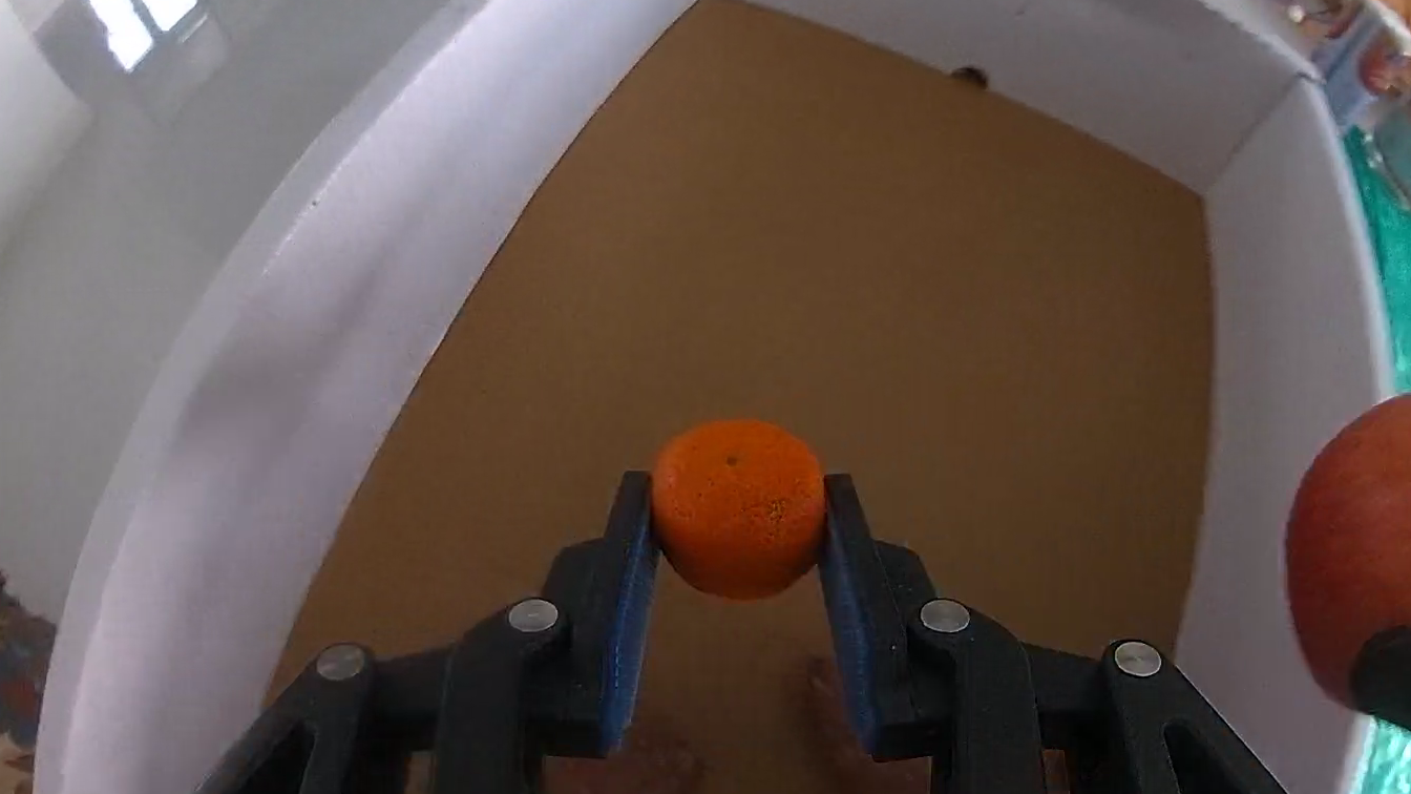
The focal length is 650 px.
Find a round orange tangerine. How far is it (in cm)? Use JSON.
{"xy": [737, 486], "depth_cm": 10.5}
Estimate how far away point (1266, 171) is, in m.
0.21
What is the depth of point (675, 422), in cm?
20.3
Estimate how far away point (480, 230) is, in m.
0.20
